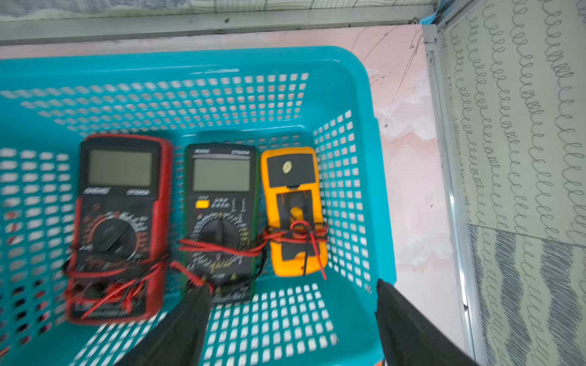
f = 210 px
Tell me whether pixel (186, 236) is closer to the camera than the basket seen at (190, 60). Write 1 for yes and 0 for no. 0
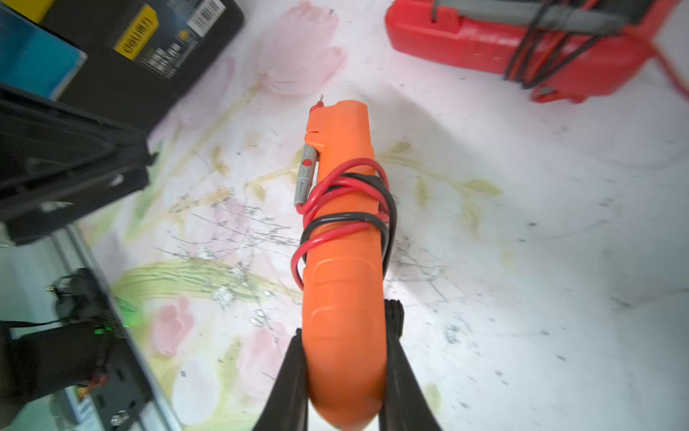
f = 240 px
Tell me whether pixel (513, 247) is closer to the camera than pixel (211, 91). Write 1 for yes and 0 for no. 1
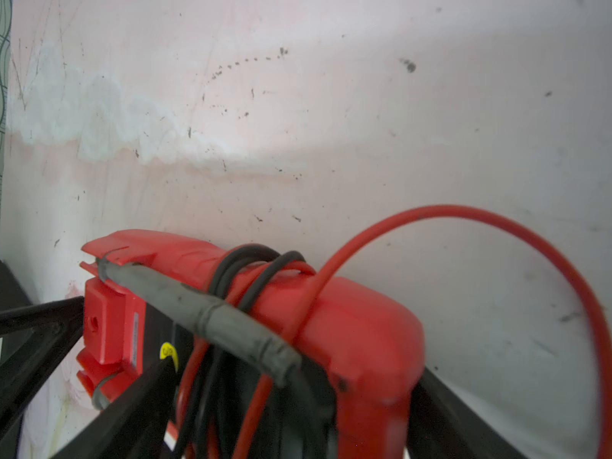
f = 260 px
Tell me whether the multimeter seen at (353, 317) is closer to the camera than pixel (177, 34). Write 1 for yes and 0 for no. 1
